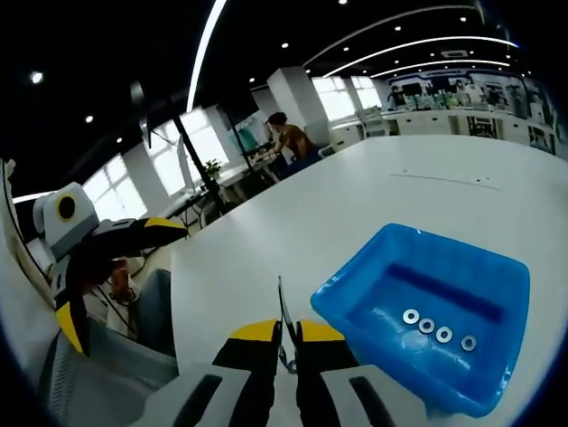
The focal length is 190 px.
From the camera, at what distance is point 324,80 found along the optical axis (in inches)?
173.70

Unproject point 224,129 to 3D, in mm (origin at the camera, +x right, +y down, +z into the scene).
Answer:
(-1396, -1991, 4039)

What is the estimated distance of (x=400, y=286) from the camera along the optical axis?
0.525ft

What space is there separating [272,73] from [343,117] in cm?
235.4

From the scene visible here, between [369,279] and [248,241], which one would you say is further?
[248,241]

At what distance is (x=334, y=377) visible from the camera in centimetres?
4.4

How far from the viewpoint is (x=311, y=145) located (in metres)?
2.038

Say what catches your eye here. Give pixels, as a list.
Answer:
- container [500,296]
- tweezers [284,312]

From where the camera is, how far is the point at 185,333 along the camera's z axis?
0.212 metres

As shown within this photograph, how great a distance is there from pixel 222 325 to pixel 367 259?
197mm

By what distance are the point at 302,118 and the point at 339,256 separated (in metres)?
4.093

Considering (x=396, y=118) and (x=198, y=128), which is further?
(x=198, y=128)

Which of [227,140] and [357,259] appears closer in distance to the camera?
[357,259]

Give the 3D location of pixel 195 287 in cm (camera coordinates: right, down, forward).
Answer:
(-17.0, 13.8, 31.7)

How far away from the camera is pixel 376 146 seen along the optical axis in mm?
766

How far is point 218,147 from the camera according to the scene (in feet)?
13.290

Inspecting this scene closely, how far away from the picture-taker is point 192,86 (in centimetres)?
242.0

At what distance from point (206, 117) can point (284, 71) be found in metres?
2.035
